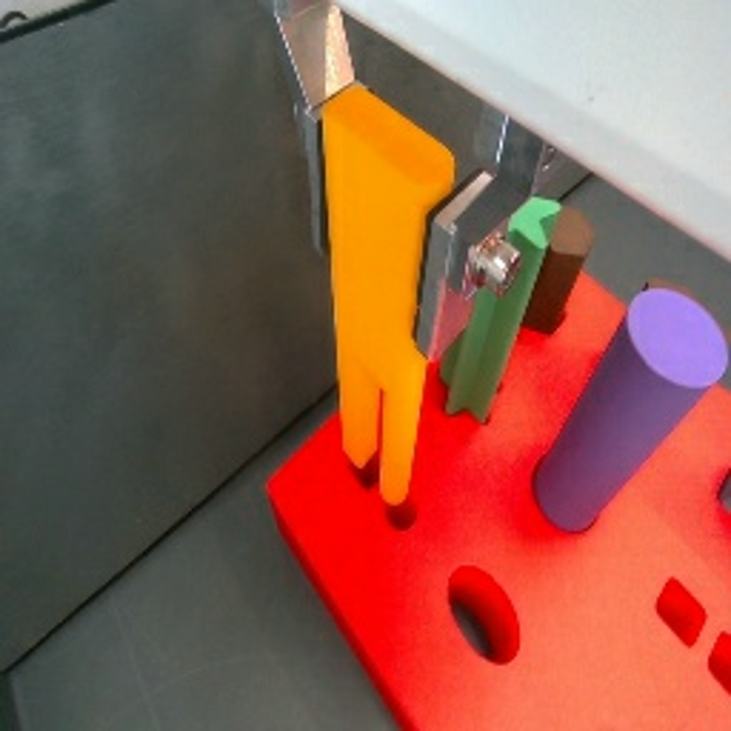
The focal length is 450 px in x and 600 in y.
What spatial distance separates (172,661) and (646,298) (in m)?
0.263

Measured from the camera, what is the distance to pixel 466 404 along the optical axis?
0.250 meters

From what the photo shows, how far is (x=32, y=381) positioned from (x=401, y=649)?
0.691 ft

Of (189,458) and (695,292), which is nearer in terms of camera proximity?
(189,458)

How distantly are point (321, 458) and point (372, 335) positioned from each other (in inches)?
3.98

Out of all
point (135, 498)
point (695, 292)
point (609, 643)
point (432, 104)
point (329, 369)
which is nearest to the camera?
point (609, 643)

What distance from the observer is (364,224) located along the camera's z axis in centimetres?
12.8

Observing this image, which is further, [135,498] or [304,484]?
[135,498]

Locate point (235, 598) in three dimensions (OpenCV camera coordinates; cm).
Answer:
(-7.1, 10.0, 25.9)

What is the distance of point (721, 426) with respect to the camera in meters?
0.251

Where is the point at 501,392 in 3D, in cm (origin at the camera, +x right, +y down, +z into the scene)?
(8.4, 1.1, 26.1)

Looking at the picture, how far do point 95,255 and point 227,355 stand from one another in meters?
0.081

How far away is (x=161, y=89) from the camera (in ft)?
0.808

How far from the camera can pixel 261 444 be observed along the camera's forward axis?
0.959 feet

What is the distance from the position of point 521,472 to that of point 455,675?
0.282 feet

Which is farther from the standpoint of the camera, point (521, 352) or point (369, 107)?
point (521, 352)

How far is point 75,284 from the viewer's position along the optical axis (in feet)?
0.770

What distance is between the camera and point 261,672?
242mm

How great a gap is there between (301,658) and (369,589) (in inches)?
2.48

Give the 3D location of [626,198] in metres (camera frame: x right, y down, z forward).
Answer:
(0.252, -0.119, 0.413)

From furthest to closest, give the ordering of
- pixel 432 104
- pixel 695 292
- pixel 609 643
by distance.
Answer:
pixel 695 292 → pixel 432 104 → pixel 609 643

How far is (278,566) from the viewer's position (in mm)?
266

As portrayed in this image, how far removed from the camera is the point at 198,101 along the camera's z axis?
256 mm
